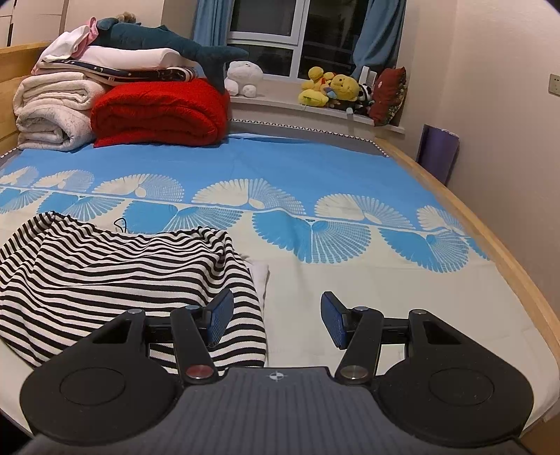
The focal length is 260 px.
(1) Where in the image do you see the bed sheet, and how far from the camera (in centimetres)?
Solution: [280, 168], 82.8 cm
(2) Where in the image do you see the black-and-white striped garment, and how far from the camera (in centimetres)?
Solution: [116, 280], 29.6 cm
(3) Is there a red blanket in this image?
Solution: yes
